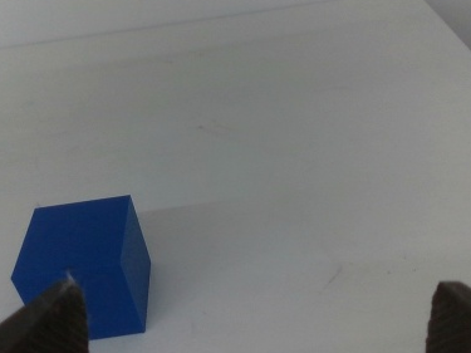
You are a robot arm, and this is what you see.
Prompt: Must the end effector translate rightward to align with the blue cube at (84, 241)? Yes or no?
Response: no

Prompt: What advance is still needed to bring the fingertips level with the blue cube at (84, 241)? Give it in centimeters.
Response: about 13.4 cm

